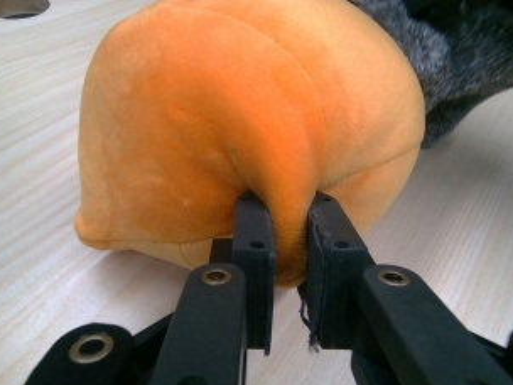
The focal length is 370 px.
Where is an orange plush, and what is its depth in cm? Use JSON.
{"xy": [252, 95], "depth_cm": 8.3}
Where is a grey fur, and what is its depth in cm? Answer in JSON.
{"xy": [476, 58], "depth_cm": 15.8}
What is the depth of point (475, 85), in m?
0.165
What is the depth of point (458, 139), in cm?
25.0
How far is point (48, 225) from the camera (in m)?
0.172
